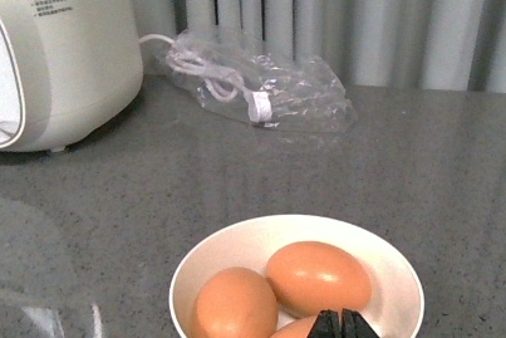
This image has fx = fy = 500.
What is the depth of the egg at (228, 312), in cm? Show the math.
Actual span ≈ 3.9 cm
Opposite edges: (198, 293), (267, 337)
Span in pixels = √((267 - 198)² + (337 - 293)²) = 82 px
Depth = focal length · actual span / span in pixels = 500 · 3.9 / 82 = 23.8 cm
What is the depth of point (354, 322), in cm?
9.4
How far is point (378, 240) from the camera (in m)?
0.266
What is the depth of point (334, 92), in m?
0.512
